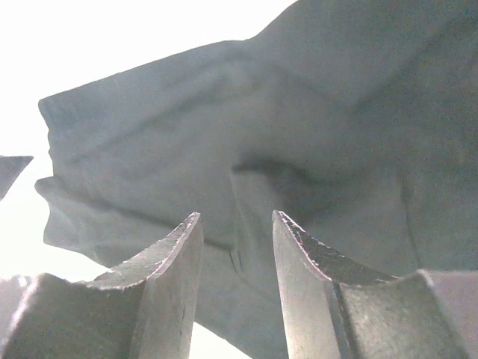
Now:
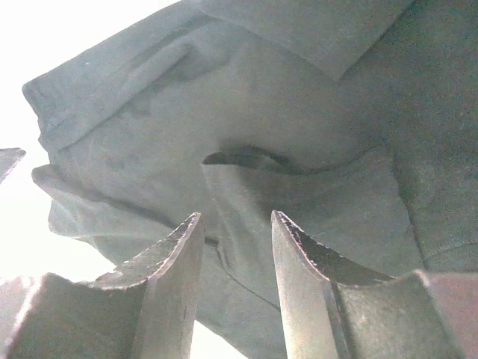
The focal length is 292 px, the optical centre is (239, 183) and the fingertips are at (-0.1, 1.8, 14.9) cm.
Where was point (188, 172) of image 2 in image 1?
[209, 182]
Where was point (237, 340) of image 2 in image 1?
[243, 343]
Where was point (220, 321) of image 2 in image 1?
[227, 325]
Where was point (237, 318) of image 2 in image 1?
[245, 321]
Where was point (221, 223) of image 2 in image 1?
[237, 228]
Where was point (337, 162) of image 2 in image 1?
[348, 174]
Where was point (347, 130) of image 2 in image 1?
[358, 149]
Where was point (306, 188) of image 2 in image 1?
[319, 196]
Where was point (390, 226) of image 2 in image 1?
[390, 229]
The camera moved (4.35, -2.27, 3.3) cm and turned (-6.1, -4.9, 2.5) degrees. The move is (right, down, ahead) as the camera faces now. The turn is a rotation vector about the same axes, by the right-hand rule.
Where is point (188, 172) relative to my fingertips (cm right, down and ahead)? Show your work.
Match in image 1: (209, 182)
Lens distortion: small
Without the rotation = (209, 182) rotated by (6.1, 4.9, -2.5) degrees = (233, 152)
Disparity in x = 233 − 188 = 45 px
Pixels from centre = 233 − 239 = -6 px
Depth = (focal length × move right − pixels from centre × move ahead) ÷ disparity = (292 × 4.35 − (-6) × 3.3) ÷ 45 = (1270.2 − (-19.8)) ÷ 45 = 1290 ÷ 45 = 28.7 cm
Right of the camera = (x − centre x) × depth ÷ focal length = (188 − 239) × 28.7 ÷ 292 = -5.0 cm
Down from the camera = (y − centre y) × depth ÷ focal length = (172 − 183) × 28.7 ÷ 292 = -1.1 cm
From the fingertips = (right, down, depth) − fingertips = (-5.0, -1.1, 28.7) − (-0.1, 1.8, 14.9) = (-4.9, -2.9, 13.8) cm
Between the fingers? no
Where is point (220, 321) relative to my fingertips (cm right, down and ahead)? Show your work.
Match in image 1: (227, 325)
Lens distortion: small
Without the rotation = (227, 325) rotated by (6.1, 4.9, -2.5) degrees = (257, 288)
Disparity in x = 257 − 220 = 37 px
Pixels from centre = 257 − 239 = 18 px
Depth = (focal length × move right − pixels from centre × move ahead) ÷ disparity = (292 × 4.35 − 18 × 3.3) ÷ 37 = (1270.2 − 59.4) ÷ 37 = 1210.8 ÷ 37 = 32.7 cm
Right of the camera ≈ -2.2 cm
Down from the camera ≈ 15.6 cm
From the fingertips = (right, down, depth) − fingertips = (-2.2, 15.6, 32.7) − (-0.1, 1.8, 14.9) = (-2.1, 13.8, 17.8) cm
Between the fingers? no
